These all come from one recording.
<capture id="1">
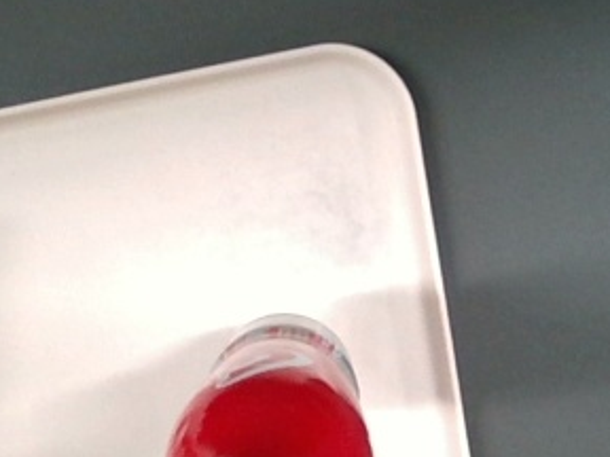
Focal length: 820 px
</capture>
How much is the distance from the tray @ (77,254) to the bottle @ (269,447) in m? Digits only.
0.213
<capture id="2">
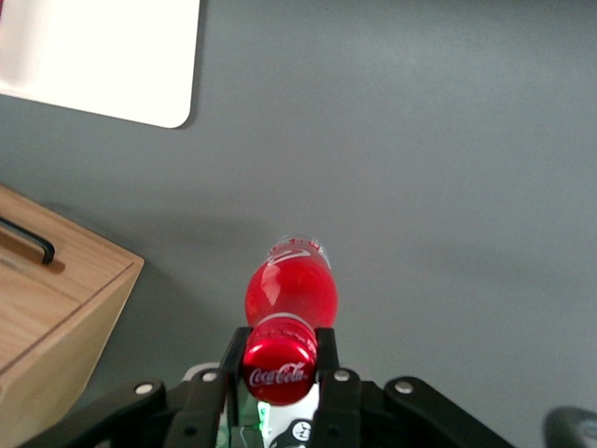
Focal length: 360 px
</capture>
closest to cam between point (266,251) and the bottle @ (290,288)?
bottle @ (290,288)
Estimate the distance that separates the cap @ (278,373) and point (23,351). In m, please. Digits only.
0.437
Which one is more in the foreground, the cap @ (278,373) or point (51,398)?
cap @ (278,373)
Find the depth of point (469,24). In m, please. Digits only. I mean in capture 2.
0.517
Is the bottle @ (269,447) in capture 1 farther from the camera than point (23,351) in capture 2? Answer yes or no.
no
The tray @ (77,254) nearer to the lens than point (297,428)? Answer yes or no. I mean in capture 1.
no
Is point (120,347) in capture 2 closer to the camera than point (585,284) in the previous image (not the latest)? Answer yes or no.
no
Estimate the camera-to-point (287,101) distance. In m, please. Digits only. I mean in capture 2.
0.558
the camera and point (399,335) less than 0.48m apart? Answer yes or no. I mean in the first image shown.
yes
